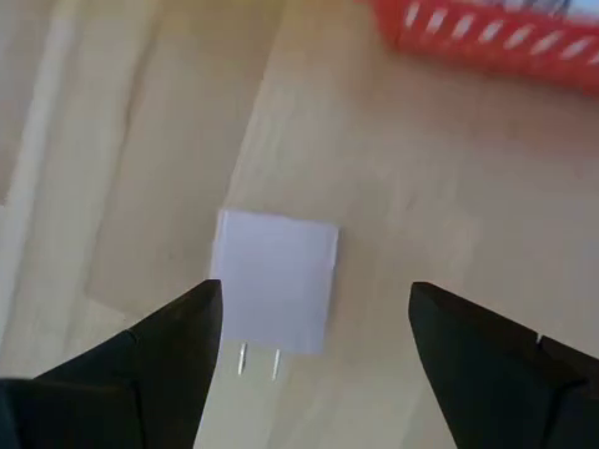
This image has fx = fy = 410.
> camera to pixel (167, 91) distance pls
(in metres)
0.155 m
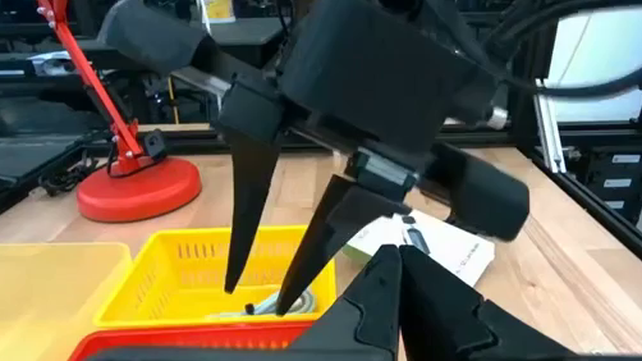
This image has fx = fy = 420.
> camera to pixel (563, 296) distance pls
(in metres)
0.340 m
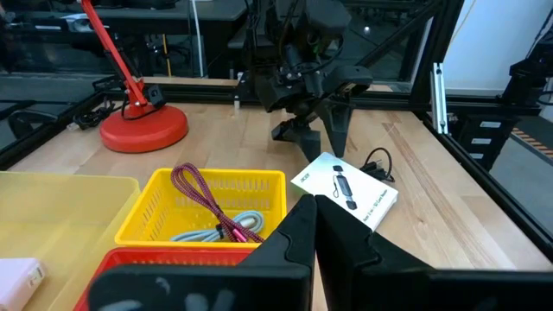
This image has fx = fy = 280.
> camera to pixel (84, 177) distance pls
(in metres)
0.300 m
